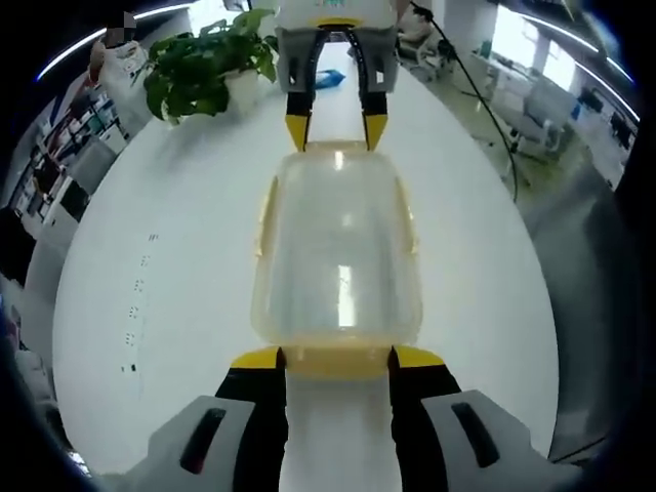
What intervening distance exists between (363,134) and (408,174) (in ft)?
0.404

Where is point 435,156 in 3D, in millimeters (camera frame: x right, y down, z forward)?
(172, -154, 323)

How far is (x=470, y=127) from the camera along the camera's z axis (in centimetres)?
184.9

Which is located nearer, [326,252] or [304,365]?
[304,365]

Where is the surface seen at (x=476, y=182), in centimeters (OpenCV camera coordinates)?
(23.2, -10.3, 29.2)

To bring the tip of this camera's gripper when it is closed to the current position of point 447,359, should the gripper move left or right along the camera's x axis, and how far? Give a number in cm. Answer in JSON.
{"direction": "right", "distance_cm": 11.7}

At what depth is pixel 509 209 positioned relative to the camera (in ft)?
0.868

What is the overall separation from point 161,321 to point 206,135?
425mm

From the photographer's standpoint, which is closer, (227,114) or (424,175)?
(424,175)

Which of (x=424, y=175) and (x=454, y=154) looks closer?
(x=424, y=175)

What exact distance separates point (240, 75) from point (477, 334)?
0.610m

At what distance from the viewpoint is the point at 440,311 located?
203mm

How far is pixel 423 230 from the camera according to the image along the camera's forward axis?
0.826ft

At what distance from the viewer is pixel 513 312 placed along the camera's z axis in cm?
19.0

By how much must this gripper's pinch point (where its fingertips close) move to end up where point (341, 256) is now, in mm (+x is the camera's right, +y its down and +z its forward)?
(8, -42, 51)

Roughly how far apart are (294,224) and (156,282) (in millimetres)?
234

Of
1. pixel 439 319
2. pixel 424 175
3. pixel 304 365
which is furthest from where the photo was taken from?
pixel 424 175

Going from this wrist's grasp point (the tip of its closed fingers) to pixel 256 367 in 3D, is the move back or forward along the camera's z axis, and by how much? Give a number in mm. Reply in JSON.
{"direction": "back", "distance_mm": 42}

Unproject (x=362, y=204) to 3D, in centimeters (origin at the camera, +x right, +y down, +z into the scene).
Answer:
(2.5, -3.7, 19.3)

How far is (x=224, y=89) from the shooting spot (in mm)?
338

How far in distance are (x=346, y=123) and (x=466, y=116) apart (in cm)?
267.2

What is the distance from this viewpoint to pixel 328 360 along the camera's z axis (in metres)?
0.109

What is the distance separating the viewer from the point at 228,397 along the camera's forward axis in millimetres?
57

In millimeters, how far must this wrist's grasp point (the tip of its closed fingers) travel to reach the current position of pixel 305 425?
124

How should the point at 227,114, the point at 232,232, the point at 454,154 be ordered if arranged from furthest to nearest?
the point at 227,114
the point at 454,154
the point at 232,232

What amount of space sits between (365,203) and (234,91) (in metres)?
0.421

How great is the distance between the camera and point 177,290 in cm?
22.3
